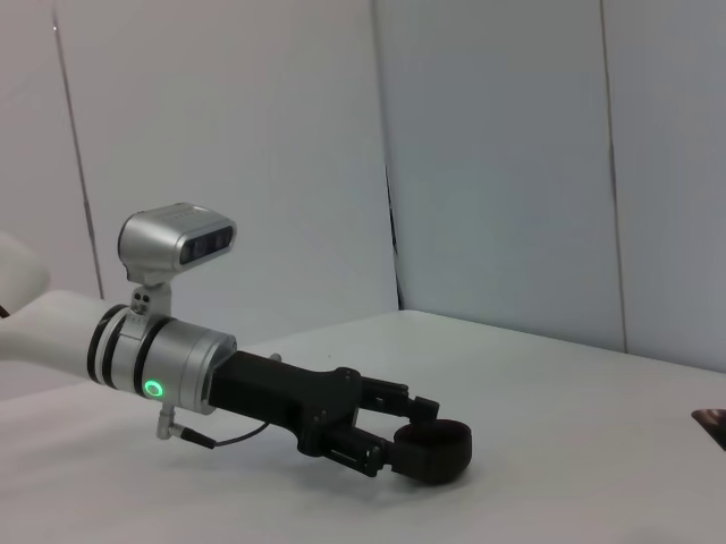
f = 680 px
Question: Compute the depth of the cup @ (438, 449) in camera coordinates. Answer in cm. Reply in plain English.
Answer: Roughly 43.1 cm from the viewpoint.

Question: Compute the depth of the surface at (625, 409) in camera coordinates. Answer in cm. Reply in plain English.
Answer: Roughly 54.5 cm from the viewpoint.

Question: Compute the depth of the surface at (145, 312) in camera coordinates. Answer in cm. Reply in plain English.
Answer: Roughly 44.5 cm from the viewpoint.

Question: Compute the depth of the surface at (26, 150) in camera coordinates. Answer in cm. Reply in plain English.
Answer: Roughly 73.6 cm from the viewpoint.

